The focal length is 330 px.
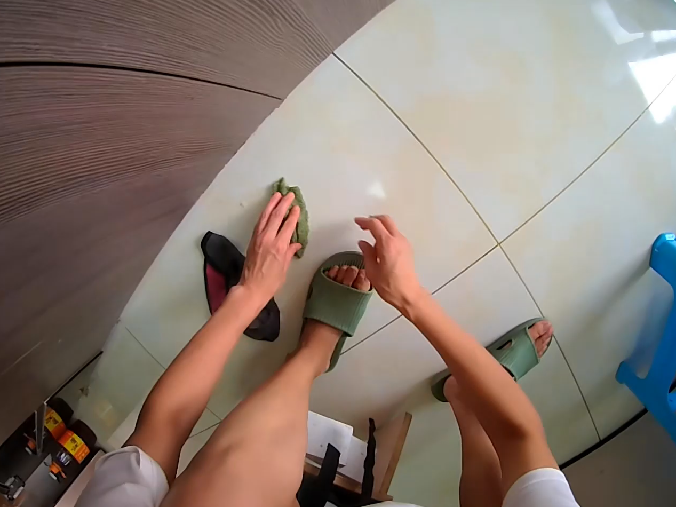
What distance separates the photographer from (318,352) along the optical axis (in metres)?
0.504

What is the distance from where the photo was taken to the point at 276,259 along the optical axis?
0.465m

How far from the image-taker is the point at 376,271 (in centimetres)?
42.6

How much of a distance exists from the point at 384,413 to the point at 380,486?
20.5cm

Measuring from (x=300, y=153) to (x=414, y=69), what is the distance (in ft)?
0.722

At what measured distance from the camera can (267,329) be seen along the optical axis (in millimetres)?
594

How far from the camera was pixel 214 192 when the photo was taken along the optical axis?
0.548 metres

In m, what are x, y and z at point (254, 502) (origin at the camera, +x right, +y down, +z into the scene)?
(-0.057, 0.176, 0.176)

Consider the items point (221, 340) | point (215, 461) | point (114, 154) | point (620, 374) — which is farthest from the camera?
point (620, 374)

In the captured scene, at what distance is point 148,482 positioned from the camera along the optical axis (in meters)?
0.173

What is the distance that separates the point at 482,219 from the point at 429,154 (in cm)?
13.5

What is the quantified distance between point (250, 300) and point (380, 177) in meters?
0.266

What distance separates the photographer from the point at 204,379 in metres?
0.358

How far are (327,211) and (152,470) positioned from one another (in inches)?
17.03

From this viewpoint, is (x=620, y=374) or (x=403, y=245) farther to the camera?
(x=620, y=374)

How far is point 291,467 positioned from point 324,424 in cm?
33.3

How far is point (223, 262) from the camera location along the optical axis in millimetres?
576

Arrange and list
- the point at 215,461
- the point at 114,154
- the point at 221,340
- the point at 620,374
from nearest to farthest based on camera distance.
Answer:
the point at 114,154, the point at 215,461, the point at 221,340, the point at 620,374

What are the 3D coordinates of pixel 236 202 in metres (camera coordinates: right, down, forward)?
(-0.175, -0.089, 0.545)

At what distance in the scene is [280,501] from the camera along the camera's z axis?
201 millimetres

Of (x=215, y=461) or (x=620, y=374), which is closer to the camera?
(x=215, y=461)

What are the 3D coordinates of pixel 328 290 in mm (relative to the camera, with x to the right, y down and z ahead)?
(-15, 59, 516)

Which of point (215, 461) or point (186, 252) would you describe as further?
point (186, 252)
